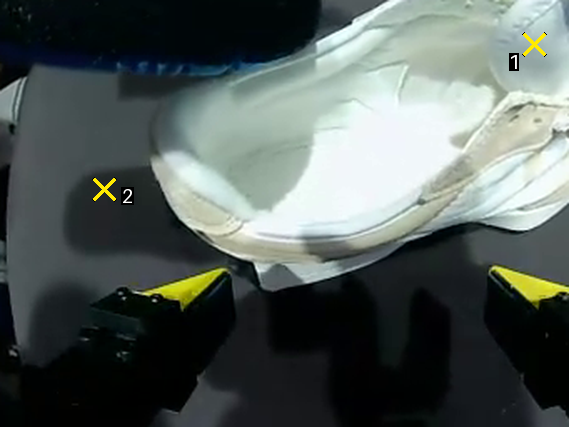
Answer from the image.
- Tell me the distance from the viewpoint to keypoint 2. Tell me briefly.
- About 24 cm.
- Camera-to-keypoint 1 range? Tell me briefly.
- Maybe 7 cm.
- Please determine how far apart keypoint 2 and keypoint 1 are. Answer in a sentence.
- I'd say 26 cm.
